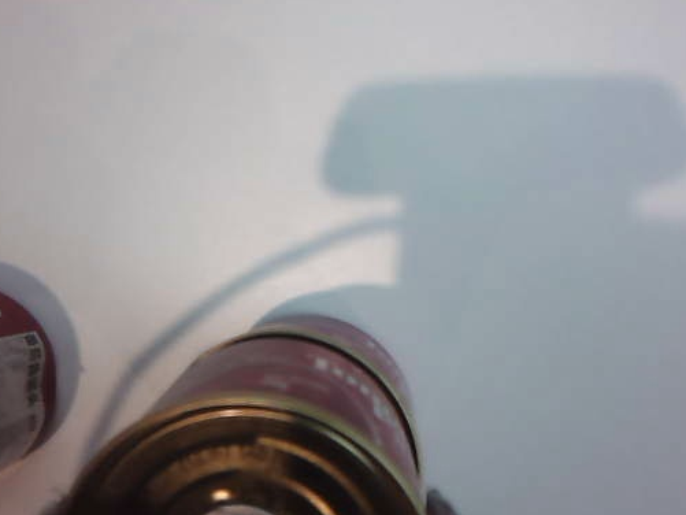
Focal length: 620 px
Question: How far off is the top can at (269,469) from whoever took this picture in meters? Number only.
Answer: 0.086

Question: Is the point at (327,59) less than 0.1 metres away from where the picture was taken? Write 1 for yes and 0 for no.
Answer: 0

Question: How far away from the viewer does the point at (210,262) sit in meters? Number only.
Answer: 0.161

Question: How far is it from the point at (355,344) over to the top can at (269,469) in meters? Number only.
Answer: 0.063

